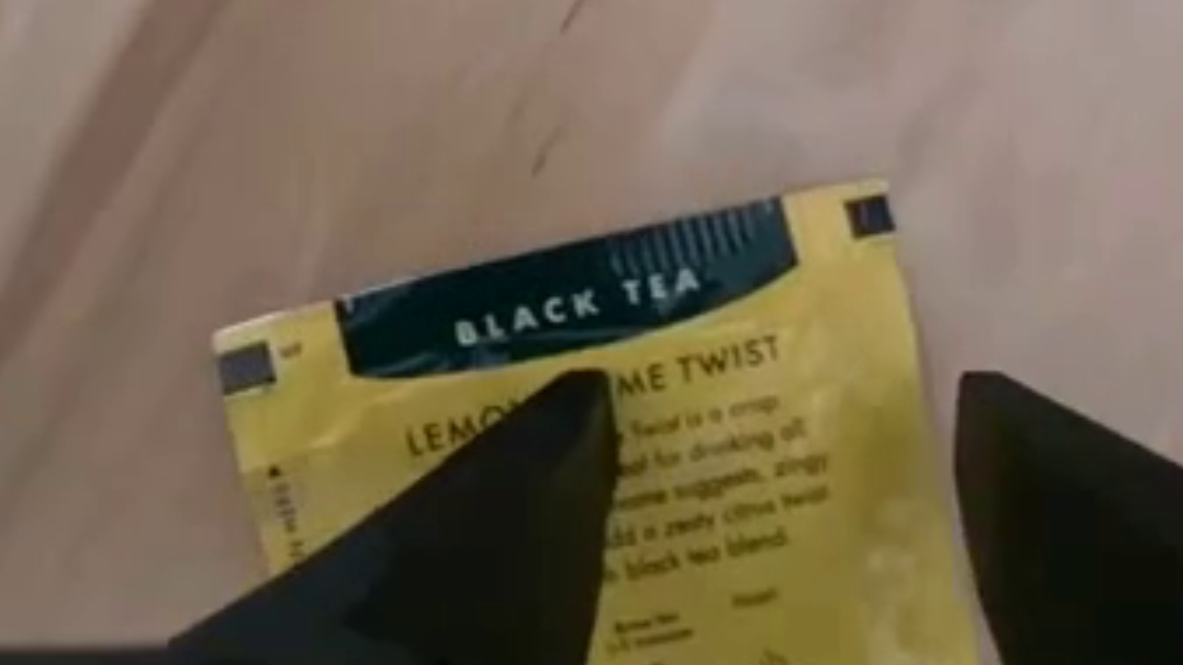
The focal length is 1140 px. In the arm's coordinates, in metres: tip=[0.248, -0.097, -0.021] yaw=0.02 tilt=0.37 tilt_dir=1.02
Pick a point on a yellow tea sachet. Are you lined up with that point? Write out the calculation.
Yellow tea sachet: at (708, 383)
Spot straight below the gripper: (786, 432)
Gap right in the image ≈ -0.009 m
Gap up in the image ≈ 0.006 m
Image right, in the arm's axes = (cos(yaw), sin(yaw)) = (cos(0.02), sin(0.02)) = (1.000, 0.020)
Image up, in the arm's axes = (-sin(yaw), cos(yaw)) = (-0.020, 1.000)
Move = gap right × image right + gap up × image up = -0.009 × (1.000, 0.020) + 0.006 × (-0.020, 1.000) = (-0.009, 0.006) m
Target = tip + move = (0.248, -0.097) + (-0.009, 0.006) = (0.239, -0.091) m
Distance to move = √((-0.009)² + 0.006²) = 0.011 m
Lined up (within 0.02 m)? 0.011 < 0.02, so yes
